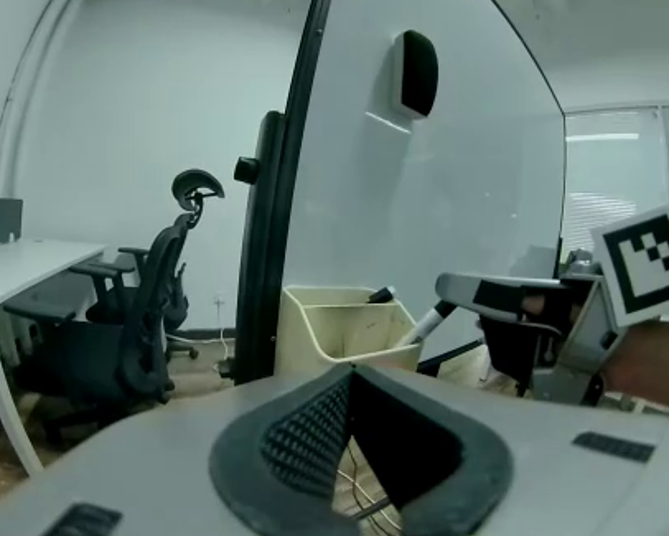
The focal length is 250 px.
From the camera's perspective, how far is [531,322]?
0.491ft

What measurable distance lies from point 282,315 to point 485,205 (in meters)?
0.426

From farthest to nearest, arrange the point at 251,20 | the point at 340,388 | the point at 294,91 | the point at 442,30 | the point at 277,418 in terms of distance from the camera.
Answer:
the point at 251,20, the point at 442,30, the point at 294,91, the point at 340,388, the point at 277,418

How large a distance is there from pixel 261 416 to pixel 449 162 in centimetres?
40.4

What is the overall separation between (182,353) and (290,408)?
6.779 feet

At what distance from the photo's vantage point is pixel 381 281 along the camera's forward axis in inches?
12.68

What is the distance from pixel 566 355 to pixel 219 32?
8.260 feet

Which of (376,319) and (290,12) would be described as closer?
(376,319)

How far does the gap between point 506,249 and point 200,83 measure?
215.6 centimetres

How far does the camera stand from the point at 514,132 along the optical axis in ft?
1.518

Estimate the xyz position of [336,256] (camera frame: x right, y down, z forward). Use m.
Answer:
(0.003, -0.013, 0.280)

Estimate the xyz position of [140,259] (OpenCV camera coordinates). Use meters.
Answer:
(-1.379, -0.032, 1.540)

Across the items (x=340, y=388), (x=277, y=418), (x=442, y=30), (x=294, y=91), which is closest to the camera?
(x=277, y=418)

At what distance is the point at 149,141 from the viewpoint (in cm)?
138.9

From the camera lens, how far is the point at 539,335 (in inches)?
6.69

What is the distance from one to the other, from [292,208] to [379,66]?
21.6 cm

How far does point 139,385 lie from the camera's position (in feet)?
2.453

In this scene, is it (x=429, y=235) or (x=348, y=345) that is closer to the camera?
(x=348, y=345)

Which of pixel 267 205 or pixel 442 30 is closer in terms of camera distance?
pixel 267 205

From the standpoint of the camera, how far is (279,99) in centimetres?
178.7

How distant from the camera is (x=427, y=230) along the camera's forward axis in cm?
35.0

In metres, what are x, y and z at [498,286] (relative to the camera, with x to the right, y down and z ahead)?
(0.120, 0.015, 0.162)

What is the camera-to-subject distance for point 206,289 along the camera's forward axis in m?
1.905
